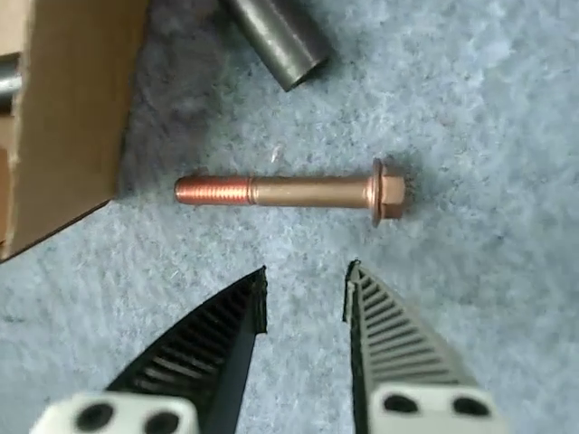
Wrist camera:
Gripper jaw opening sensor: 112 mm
Which is farther out, the cardboard box @ (63, 117) or the copper bolt @ (289, 191)?
That's the copper bolt.
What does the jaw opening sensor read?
The jaw opening sensor reads 112 mm.
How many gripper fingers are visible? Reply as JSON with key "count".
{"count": 2}
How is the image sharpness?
Slightly soft and blurry
In three-dimensional space, how far apart are the dark sleeve @ (276, 35) and the surface at (307, 271)? Round it.
Roughly 8 centimeters in a straight line.
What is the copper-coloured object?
It is a bolt with a flanged hex head.
